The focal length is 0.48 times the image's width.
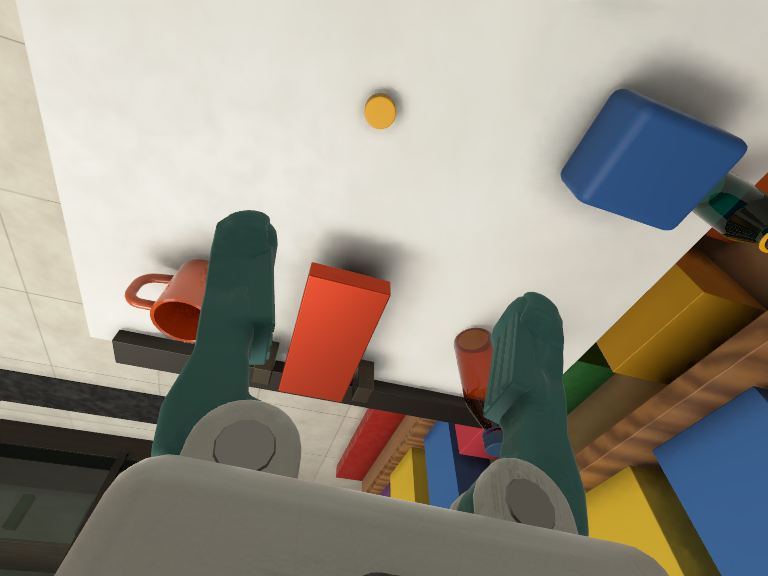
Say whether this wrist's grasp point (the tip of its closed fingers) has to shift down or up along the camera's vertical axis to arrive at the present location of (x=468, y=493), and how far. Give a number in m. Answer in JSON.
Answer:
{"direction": "down", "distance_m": 0.042}

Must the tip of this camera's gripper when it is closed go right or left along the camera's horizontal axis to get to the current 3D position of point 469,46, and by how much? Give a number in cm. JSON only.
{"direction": "right", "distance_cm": 6.7}

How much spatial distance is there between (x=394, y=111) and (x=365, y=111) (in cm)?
2.5

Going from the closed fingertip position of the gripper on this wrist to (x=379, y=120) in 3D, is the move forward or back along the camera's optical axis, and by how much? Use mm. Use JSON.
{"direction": "forward", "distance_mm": 220}

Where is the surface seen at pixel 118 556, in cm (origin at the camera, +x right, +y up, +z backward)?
(-2.4, -2.5, -3.6)

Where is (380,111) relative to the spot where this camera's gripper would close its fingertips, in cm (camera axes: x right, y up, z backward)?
(-0.6, 15.2, -21.5)

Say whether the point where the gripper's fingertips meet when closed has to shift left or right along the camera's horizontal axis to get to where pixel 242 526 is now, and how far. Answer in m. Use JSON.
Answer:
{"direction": "left", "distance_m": 0.018}

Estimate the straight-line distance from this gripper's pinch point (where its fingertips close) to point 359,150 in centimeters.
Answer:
28.2

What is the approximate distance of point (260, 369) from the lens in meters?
0.505

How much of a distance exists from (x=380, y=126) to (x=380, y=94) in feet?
0.084

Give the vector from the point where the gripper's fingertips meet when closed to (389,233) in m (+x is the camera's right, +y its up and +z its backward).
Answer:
(0.003, 0.058, -0.309)

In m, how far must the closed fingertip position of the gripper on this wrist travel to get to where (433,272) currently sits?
0.351

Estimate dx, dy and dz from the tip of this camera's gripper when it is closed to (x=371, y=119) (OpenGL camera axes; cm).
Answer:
(-1.4, 14.6, -21.9)

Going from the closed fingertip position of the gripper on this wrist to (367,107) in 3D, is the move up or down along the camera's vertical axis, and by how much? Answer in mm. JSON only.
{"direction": "up", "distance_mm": 154}

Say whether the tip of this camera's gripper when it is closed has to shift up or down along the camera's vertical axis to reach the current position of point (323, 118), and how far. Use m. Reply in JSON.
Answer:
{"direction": "up", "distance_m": 0.152}

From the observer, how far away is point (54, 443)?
7.246 ft

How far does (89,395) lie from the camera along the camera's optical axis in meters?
2.061

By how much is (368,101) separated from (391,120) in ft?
0.083

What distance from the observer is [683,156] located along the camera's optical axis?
317mm

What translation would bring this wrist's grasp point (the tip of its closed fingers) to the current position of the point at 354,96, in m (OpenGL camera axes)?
(-0.029, 0.166, -0.218)
